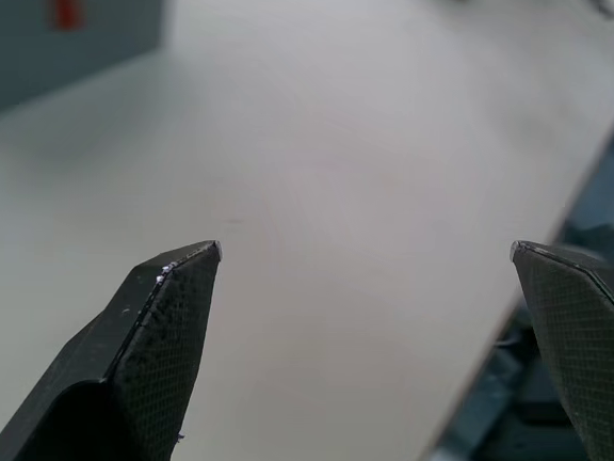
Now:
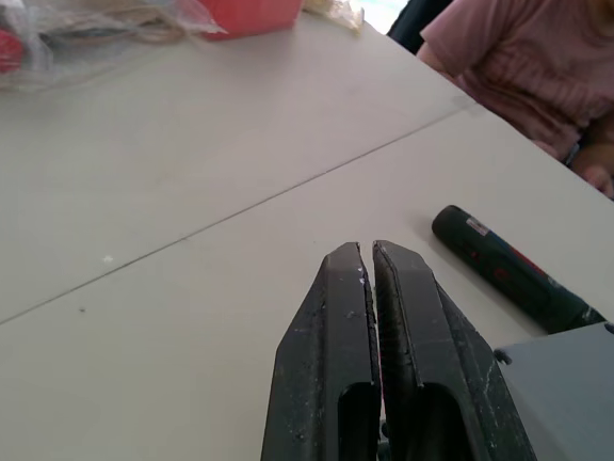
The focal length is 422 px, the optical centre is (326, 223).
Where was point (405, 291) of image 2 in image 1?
on the gripper
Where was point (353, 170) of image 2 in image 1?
out of view
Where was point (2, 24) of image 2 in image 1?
out of view
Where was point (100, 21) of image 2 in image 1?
out of view
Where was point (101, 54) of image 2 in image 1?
out of view
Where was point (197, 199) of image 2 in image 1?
out of view
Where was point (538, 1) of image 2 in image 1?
out of view
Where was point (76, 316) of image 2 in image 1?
out of view
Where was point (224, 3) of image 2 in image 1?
out of view
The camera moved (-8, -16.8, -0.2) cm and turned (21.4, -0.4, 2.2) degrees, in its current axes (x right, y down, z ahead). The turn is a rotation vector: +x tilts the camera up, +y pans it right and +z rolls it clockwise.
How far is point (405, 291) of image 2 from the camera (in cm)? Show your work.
Match in image 1: it moves with the camera, so can't triangulate
Depth by eye ≈ 7.4 cm
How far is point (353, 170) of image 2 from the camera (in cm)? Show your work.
Match in image 1: out of view, so can't triangulate
Depth by eye ≈ 39.9 cm
